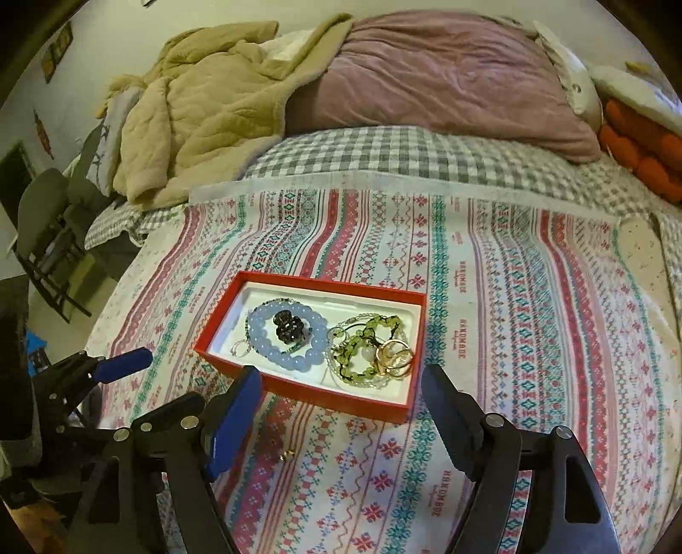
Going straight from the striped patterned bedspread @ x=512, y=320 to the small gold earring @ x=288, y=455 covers 24.1 centimeters.
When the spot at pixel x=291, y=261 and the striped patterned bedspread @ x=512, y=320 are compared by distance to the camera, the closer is the striped patterned bedspread @ x=512, y=320.
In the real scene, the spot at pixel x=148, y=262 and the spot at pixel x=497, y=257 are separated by 58.5 centimeters, point to point.
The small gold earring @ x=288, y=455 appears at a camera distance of 18.8 centimeters.
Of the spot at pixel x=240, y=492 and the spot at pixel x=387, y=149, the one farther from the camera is the spot at pixel x=387, y=149.
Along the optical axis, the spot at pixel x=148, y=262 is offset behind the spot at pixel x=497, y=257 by 15.5 centimeters.
